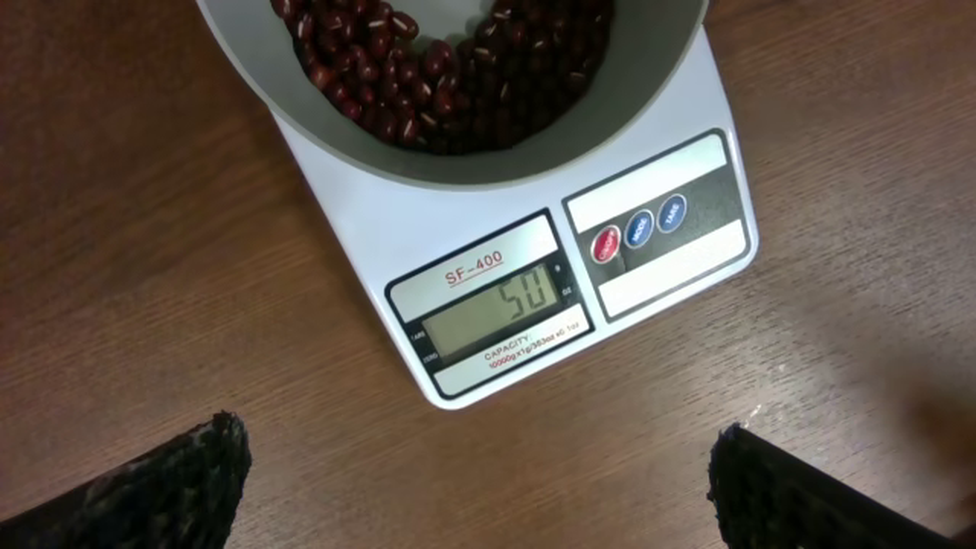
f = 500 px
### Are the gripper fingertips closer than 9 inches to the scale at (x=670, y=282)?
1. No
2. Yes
2. Yes

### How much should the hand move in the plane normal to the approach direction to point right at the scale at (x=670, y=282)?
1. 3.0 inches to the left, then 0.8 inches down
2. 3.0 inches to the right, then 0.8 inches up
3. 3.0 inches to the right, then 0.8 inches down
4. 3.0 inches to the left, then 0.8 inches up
3. 3.0 inches to the right, then 0.8 inches down

